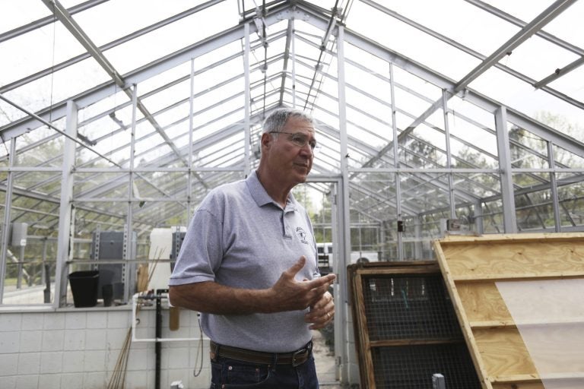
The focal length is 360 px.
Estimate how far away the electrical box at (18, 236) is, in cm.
460.2
